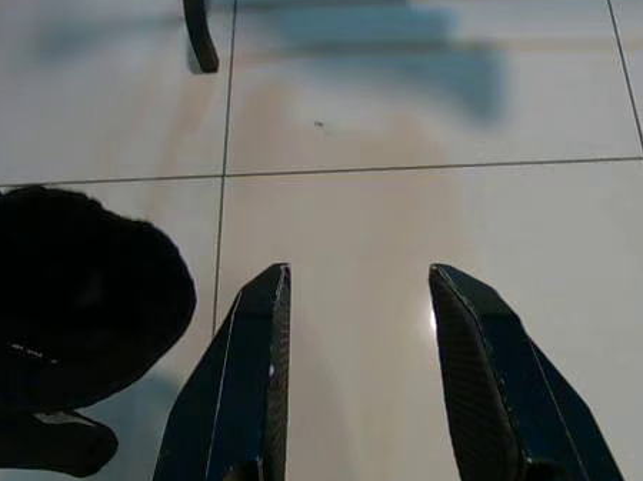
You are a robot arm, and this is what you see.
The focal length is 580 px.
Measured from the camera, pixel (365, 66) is eighty-seven centimetres away.
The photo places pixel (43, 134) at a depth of eighty-nine centimetres.
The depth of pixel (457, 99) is eighty-five centimetres.
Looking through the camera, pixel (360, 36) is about eighty-nine centimetres away.
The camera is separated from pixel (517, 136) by eighty-two centimetres.
